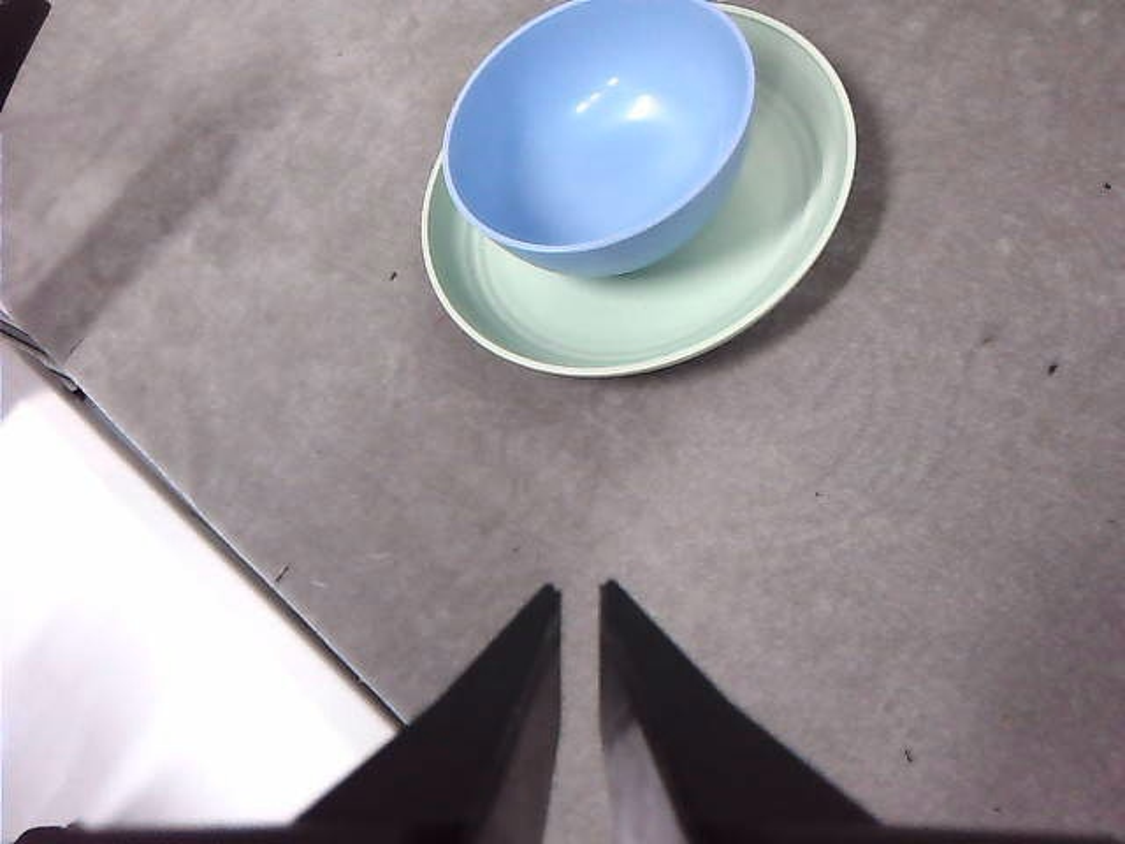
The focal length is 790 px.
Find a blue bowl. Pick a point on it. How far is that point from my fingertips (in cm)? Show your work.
Where the fingertips would meet: pixel (582, 609), depth ≈ 12.3 cm
Blue bowl: pixel (595, 136), depth ≈ 38.5 cm
Ahead = object depth - fingertip depth = 38.5 - 12.3 = 26.2 cm
Right of the fingertips ≈ 0.8 cm
Down from the fingertips ≈ -16.7 cm
Total distance = √(ahead² + right² + down²) = √(26.2² + 0.8² + (-16.7)²) = 31.1 cm
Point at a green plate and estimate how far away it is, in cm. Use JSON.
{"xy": [654, 317], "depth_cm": 34.7}
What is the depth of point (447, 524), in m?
0.35
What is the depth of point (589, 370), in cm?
32.4
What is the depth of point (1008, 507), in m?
0.28
